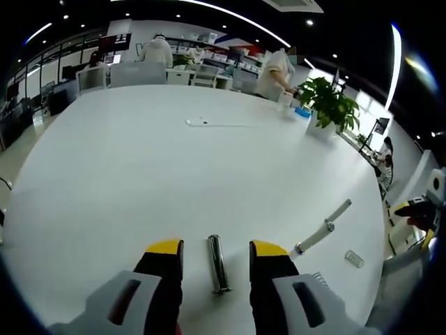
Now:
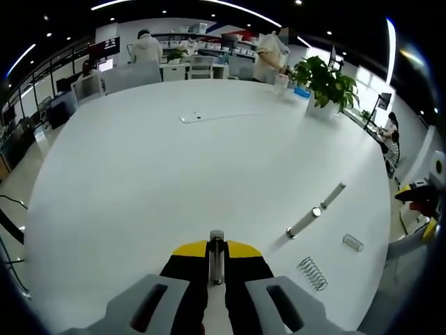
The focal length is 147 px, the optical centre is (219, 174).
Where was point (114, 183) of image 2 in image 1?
[109, 177]
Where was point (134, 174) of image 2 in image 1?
[132, 170]
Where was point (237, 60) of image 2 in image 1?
[242, 74]
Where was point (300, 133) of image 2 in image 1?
[303, 151]
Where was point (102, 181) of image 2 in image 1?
[95, 174]
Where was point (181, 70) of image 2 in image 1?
[185, 77]
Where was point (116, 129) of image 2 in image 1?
[117, 122]
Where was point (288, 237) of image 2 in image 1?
[297, 252]
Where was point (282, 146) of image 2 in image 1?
[287, 162]
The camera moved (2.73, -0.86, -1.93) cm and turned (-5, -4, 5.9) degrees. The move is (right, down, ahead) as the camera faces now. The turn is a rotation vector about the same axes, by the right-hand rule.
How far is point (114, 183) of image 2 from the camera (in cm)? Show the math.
In image 1: (109, 177)
Lens distortion: too large to triangulate
Depth ≈ 19.4 cm
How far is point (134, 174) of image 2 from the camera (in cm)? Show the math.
In image 1: (132, 170)
Lens distortion: too large to triangulate
Depth ≈ 21.3 cm
